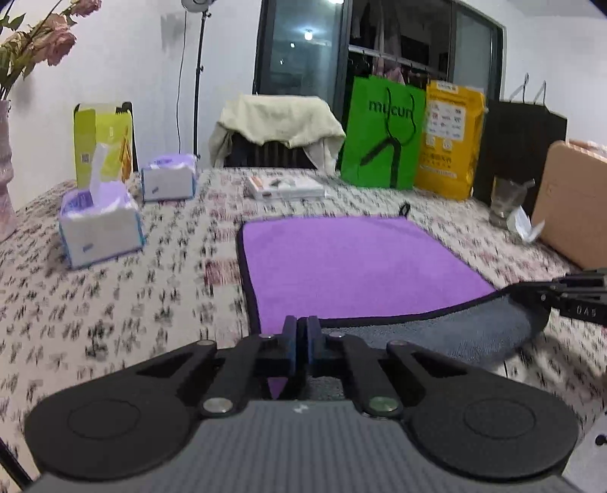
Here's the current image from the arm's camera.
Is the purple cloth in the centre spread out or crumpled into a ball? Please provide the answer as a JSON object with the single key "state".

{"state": "spread out"}

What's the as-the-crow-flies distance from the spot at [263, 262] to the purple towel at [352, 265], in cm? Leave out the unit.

9.6

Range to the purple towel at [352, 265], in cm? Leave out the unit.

30.5

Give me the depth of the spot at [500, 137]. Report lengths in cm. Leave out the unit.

60.2

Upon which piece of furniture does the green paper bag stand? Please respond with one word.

Table

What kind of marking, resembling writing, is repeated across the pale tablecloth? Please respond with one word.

Characters

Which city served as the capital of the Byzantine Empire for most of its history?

Constantinople served as the capital of the Byzantine Empire for most of its history.

